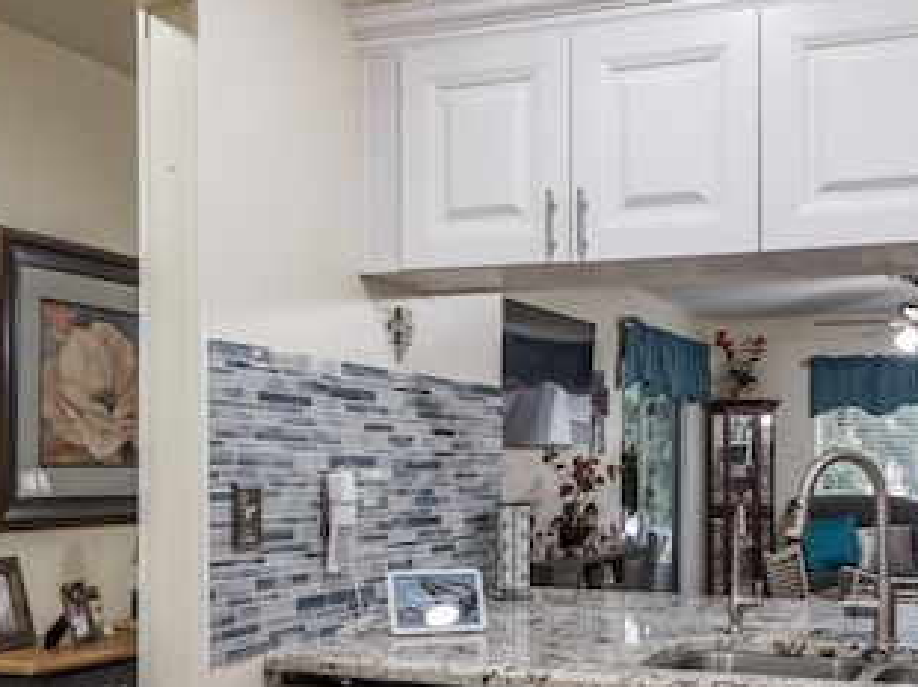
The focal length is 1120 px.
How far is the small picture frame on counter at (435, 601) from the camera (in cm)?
226.4
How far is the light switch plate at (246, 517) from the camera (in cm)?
198.4
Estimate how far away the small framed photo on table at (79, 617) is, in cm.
277.0
